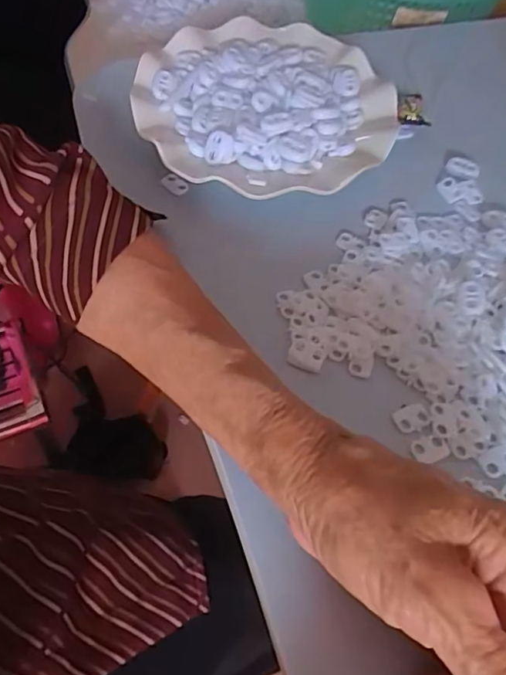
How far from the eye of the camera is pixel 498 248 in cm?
33.7

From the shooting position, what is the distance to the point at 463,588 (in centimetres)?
17.6

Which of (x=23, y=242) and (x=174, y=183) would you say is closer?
(x=23, y=242)

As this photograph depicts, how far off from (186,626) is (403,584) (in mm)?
285

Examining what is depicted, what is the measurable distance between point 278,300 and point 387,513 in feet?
0.493

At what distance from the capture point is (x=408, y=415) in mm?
285

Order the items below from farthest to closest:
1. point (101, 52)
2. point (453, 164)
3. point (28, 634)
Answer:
point (101, 52), point (453, 164), point (28, 634)

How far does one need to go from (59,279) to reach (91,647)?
24.3 centimetres

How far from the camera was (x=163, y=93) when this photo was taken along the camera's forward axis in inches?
14.30

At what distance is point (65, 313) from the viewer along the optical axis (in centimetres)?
27.6

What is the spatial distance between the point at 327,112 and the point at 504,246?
0.140m

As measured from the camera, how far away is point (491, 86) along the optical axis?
440 millimetres

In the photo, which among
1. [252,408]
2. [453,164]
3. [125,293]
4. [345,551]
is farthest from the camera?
[453,164]

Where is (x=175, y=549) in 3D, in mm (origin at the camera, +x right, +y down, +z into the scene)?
(-59, 158, 426)

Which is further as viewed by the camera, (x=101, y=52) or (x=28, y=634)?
(x=101, y=52)

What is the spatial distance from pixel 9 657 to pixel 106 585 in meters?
0.074

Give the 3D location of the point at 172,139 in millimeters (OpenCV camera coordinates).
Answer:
(-53, -130, 347)

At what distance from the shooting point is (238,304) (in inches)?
12.88

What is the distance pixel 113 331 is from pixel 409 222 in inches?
7.87

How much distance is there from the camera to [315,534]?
19.6cm

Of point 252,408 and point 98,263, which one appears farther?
point 98,263

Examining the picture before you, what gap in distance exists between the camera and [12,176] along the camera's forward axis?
25.9 centimetres

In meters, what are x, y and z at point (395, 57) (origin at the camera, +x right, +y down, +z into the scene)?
(0.124, -0.243, 0.466)
